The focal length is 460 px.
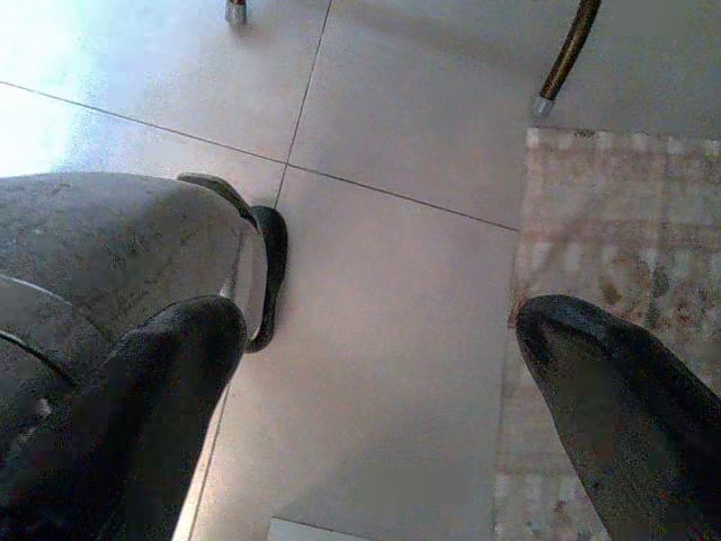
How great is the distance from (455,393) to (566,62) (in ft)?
1.463

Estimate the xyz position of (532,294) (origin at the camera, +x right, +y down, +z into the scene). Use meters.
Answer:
(0.240, 0.044, 0.626)

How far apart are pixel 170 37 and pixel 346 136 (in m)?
0.254

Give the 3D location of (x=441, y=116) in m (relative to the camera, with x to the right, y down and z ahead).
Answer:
(0.108, -0.194, 0.596)

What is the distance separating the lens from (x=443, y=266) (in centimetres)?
61.3

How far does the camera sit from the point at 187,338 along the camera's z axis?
78 mm

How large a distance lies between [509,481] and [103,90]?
0.768 m

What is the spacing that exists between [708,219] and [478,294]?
0.343m

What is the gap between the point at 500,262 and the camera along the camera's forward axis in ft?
2.032

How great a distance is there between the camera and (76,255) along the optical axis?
10.8cm

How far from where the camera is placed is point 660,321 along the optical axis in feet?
2.089

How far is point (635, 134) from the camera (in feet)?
2.019

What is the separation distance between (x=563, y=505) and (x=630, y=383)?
0.724 metres

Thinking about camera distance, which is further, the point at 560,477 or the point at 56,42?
the point at 560,477

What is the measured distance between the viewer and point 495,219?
614 millimetres

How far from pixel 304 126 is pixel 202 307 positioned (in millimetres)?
532

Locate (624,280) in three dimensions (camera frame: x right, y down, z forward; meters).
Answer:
(0.373, 0.024, 0.631)

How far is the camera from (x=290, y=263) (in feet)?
1.971

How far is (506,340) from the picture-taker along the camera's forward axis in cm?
62.8
